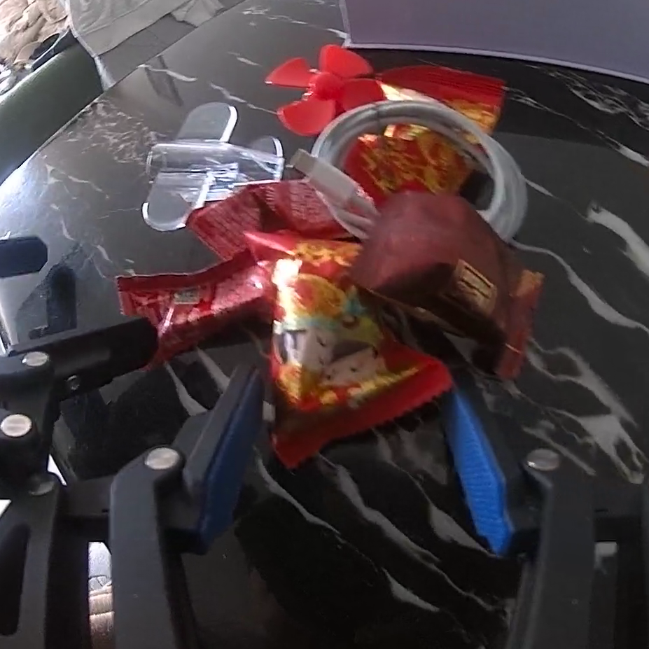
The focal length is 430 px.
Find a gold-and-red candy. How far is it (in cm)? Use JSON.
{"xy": [343, 376], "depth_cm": 11.0}
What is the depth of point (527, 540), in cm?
6.0
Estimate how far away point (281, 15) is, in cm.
29.4
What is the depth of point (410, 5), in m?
0.210
